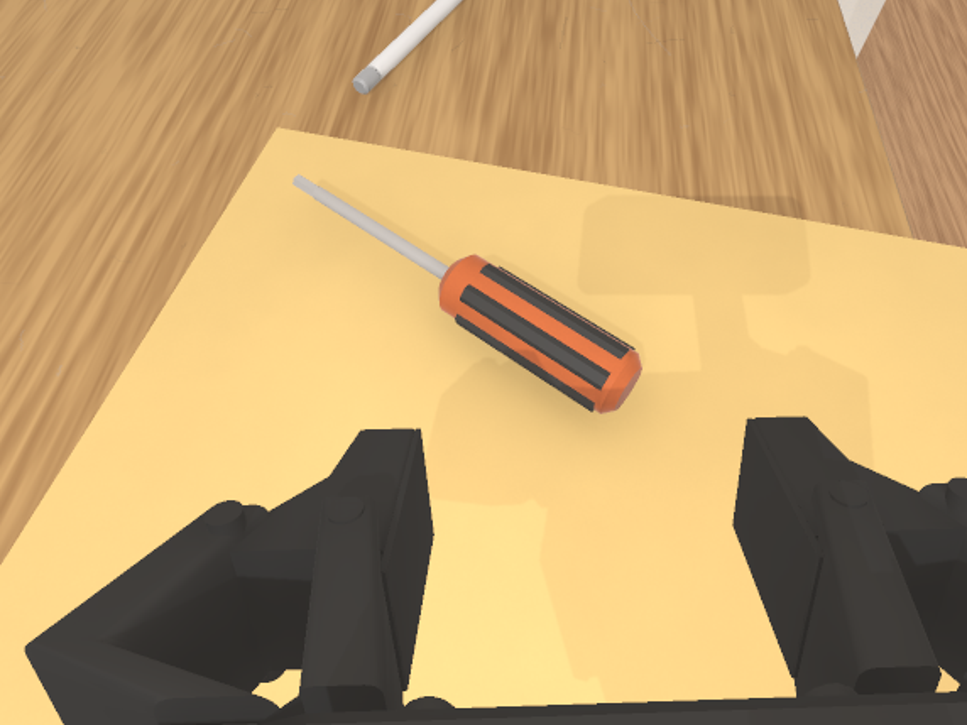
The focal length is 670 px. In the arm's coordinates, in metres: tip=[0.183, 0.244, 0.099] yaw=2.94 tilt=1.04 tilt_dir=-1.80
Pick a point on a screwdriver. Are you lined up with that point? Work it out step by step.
Screwdriver: at (516, 320)
Going straight down, the gripper lands at: (556, 580)
Error right in the image ≈ -0.010 m
Error up in the image ≈ 0.066 m
Image right, in the arm's axes = (cos(yaw), sin(yaw)) = (cos(2.94), sin(2.94)) = (-0.980, 0.200)
Image up, in the arm's axes = (-sin(yaw), cos(yaw)) = (-0.200, -0.980)
Move = error right × image right + error up × image up = -0.010 × (-0.980, 0.200) + 0.066 × (-0.200, -0.980) = (-0.003, -0.067) m
Target = tip + move = (0.183, 0.244) + (-0.003, -0.067) = (0.180, 0.177) m
Length of the move = √((-0.003)² + (-0.067)²) = 0.067 m
Lined up (within 0.02 m)? 0.067 ≥ 0.02, so no
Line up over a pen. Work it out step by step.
Pen: at (415, 34)
Going straight down, the gripper lands at: (556, 580)
Error right in the image ≈ -0.053 m
Error up in the image ≈ 0.226 m
Image right, in the arm's axes = (cos(yaw), sin(yaw)) = (cos(2.94), sin(2.94)) = (-0.980, 0.200)
Image up, in the arm's axes = (-sin(yaw), cos(yaw)) = (-0.200, -0.980)
Move = error right × image right + error up × image up = -0.053 × (-0.980, 0.200) + 0.226 × (-0.200, -0.980) = (0.007, -0.232) m
Target = tip + move = (0.183, 0.244) + (0.007, -0.232) = (0.190, 0.012) m
Length of the move = √(0.007² + (-0.232)²) = 0.232 m
Lined up before the move (within 0.02 m)? 0.232 ≥ 0.02, so no
